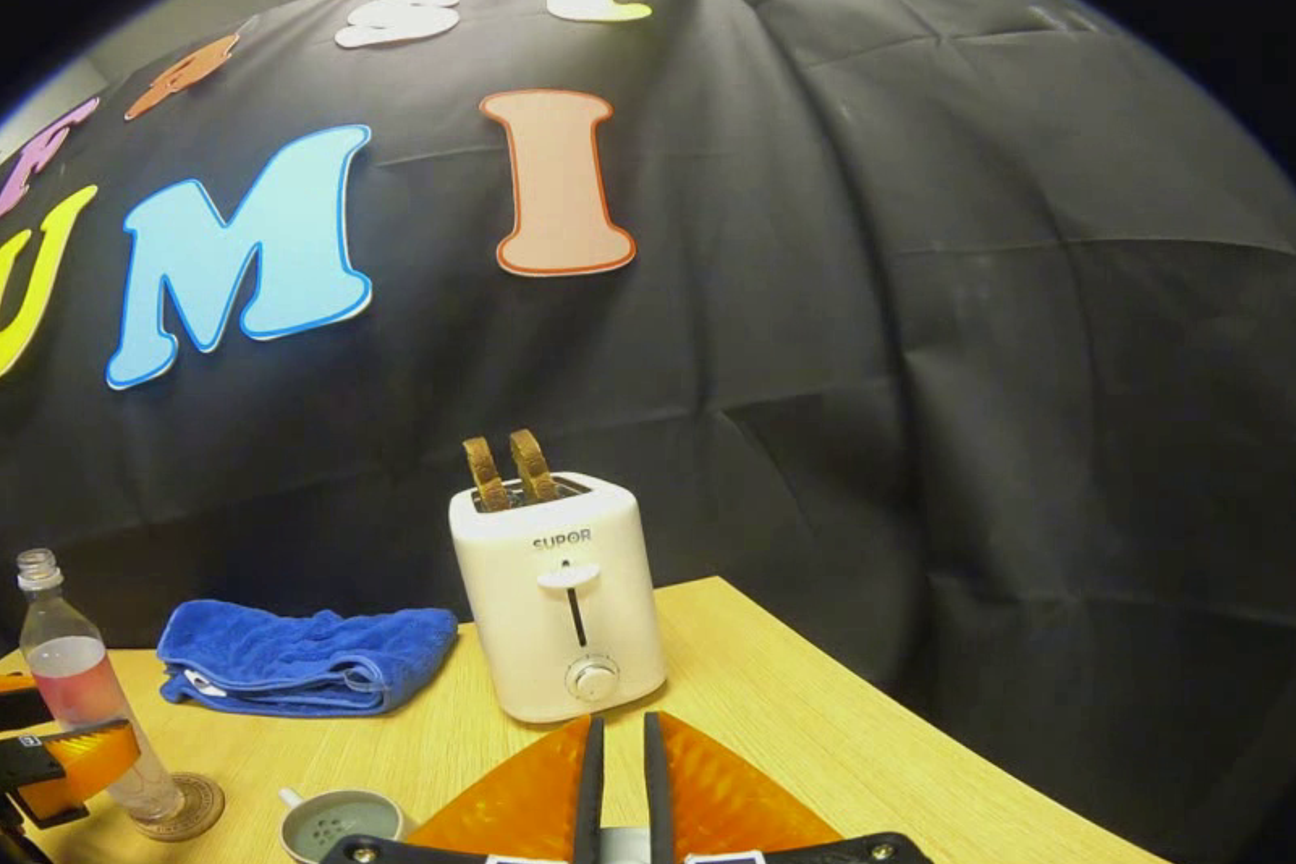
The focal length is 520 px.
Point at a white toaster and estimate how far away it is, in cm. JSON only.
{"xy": [554, 560], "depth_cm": 31.1}
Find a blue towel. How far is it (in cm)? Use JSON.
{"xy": [266, 665], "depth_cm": 38.5}
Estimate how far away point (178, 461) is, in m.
0.413
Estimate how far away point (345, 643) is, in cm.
43.2
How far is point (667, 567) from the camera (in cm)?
61.6
